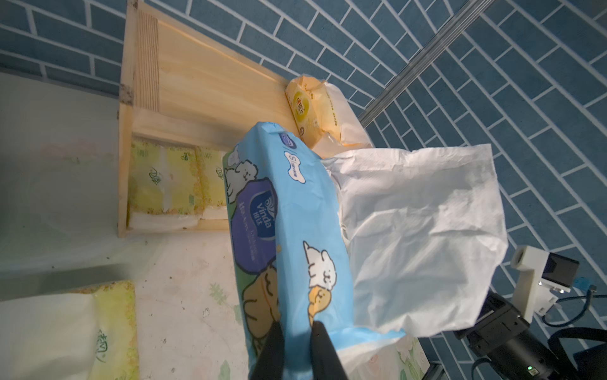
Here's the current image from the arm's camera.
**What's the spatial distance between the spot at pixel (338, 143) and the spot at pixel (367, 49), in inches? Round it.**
17 inches

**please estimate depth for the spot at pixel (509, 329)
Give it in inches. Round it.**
9 inches

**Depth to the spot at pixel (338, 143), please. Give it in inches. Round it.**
11 inches

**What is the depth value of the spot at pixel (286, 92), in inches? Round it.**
13 inches

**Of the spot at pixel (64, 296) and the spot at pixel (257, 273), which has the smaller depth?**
The spot at pixel (257, 273)

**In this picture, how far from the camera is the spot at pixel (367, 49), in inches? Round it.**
22 inches

